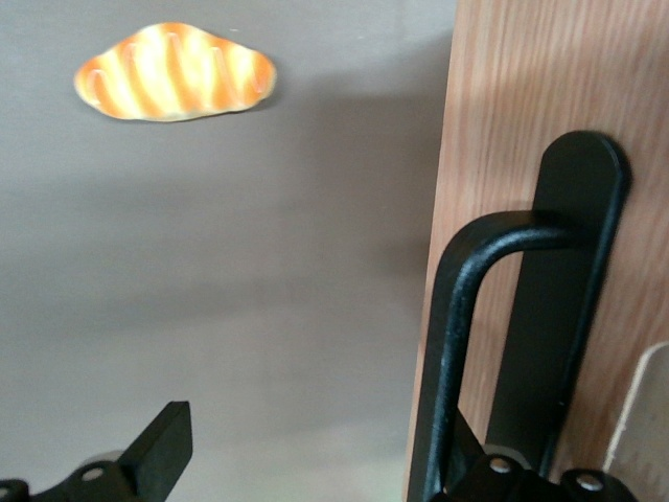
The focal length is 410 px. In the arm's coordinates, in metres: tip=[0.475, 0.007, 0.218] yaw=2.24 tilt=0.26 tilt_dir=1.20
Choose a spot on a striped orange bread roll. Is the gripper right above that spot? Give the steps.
Striped orange bread roll: at (175, 71)
Where the gripper would land: (290, 225)
Offset right in the picture ≈ -0.072 m
Offset up in the picture ≈ 0.125 m
Picture right, in the arm's axes = (cos(yaw), sin(yaw)) = (cos(2.24), sin(2.24)) = (-0.620, 0.784)
Picture up, in the arm's axes = (-sin(yaw), cos(yaw)) = (-0.784, -0.620)
Move = offset right · picture right + offset up · picture up = -0.072 · (-0.620, 0.784) + 0.125 · (-0.784, -0.620) = (-0.053, -0.134) m
Goal = tip + move = (0.475, 0.007) + (-0.053, -0.134) = (0.422, -0.127) m
Length of the move = √((-0.053)² + (-0.134)²) = 0.144 m
Lined up (within 0.02 m)? 0.144 ≥ 0.02, so no
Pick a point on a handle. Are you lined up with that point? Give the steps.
Handle: at (460, 314)
Where the gripper would land: (290, 225)
Offset right in the picture ≈ 0.041 m
Offset up in the picture ≈ 0.055 m, after correcting for the viewing angle (in raw pixels, the point is below the landing spot)
Picture right, in the arm's axes = (cos(yaw), sin(yaw)) = (cos(2.24), sin(2.24)) = (-0.620, 0.784)
Picture up, in the arm's axes = (-sin(yaw), cos(yaw)) = (-0.784, -0.620)
Move = offset right · picture right + offset up · picture up = 0.041 · (-0.620, 0.784) + 0.055 · (-0.784, -0.620) = (-0.069, -0.002) m
Goal = tip + move = (0.475, 0.007) + (-0.069, -0.002) = (0.406, 0.005) m
Length of the move = √((-0.069)² + (-0.002)²) = 0.069 m
Lined up (within 0.02 m)? 0.069 ≥ 0.02, so no
